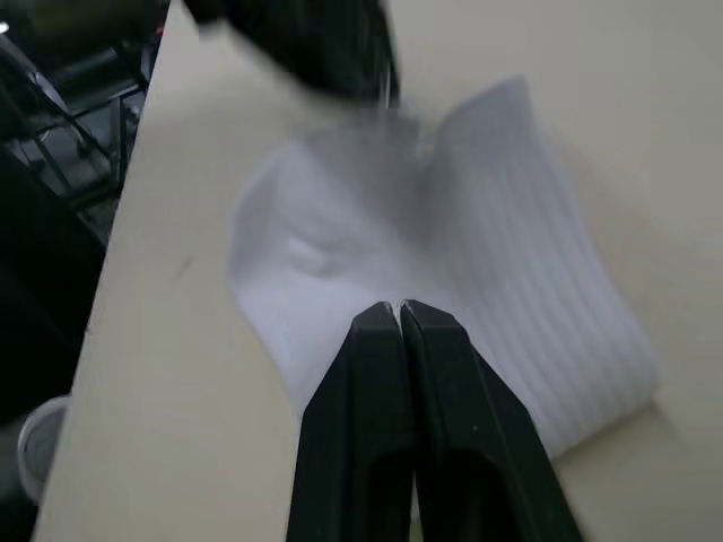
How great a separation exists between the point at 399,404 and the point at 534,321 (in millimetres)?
57

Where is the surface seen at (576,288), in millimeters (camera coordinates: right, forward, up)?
(52, 105, -5)

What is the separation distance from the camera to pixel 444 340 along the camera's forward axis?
0.238 feet

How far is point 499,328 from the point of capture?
0.109m

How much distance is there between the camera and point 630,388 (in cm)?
9.5

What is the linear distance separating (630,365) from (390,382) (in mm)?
63

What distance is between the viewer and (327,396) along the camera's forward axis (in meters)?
0.065

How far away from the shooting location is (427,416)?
0.205 feet

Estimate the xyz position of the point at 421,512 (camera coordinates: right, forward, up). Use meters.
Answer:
(0.009, 0.064, -0.035)

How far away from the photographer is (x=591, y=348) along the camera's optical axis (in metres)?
0.098

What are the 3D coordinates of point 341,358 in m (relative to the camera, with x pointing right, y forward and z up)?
(-0.003, 0.071, -0.014)

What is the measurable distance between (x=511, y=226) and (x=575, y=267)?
0.020 meters

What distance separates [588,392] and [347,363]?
0.193 feet

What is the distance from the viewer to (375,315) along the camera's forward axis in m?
0.081

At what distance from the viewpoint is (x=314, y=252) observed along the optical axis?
0.136 metres

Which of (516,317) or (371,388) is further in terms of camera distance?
(516,317)

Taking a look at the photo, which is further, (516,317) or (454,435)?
(516,317)

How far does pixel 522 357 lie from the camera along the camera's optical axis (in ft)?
0.339

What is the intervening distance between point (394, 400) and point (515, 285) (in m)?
0.062
